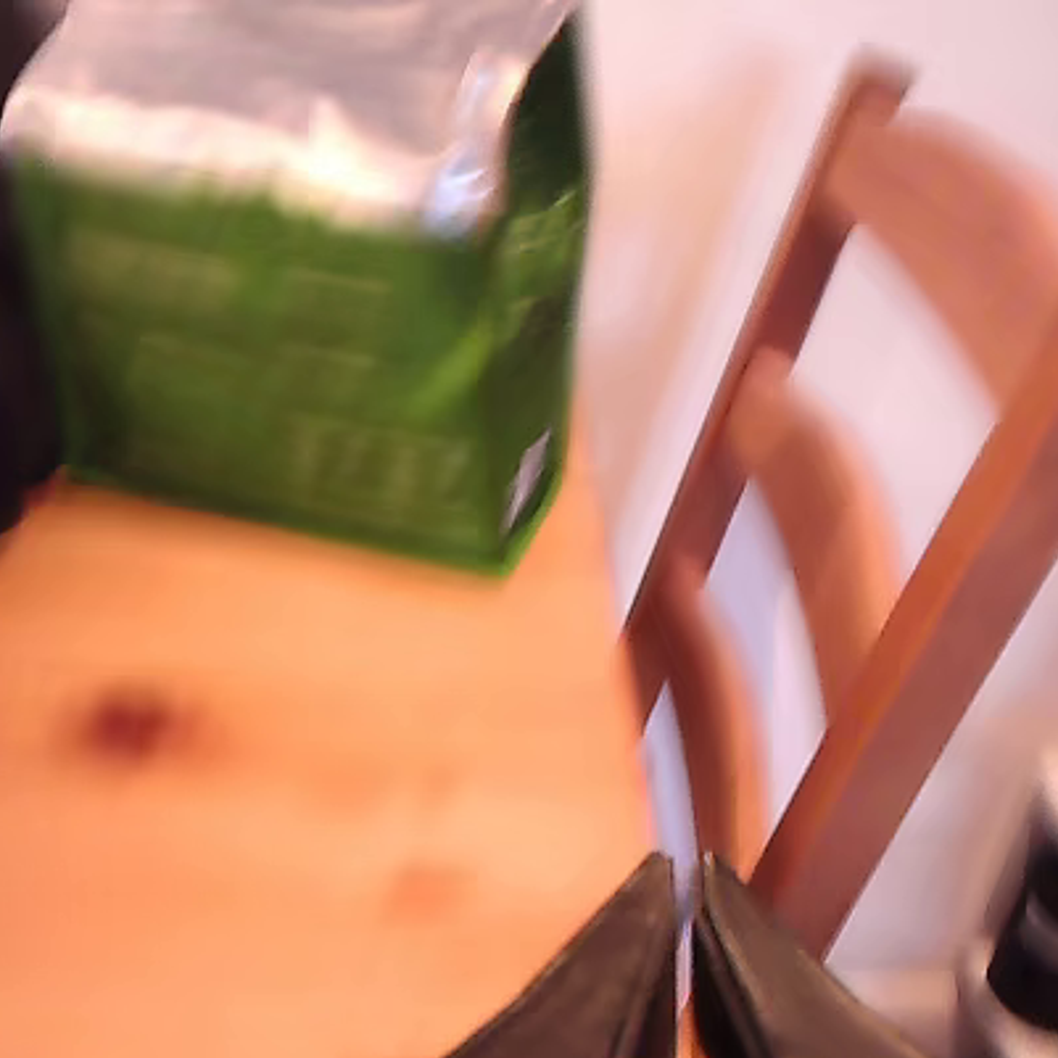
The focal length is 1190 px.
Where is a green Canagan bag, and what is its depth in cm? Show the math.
Pixel: (307, 291)
Edge pixels: (32, 287), (579, 287)
Size in the image = 579 - 32 = 547 px
Actual size ~ 19.1 cm
Distance = focal length * actual size / size in the image = 1190 * 19.1 / 547 = 41.6 cm
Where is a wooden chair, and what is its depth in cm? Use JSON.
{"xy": [1006, 536], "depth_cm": 37.6}
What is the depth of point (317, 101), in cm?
38.9
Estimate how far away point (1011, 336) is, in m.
0.396
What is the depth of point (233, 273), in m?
0.404
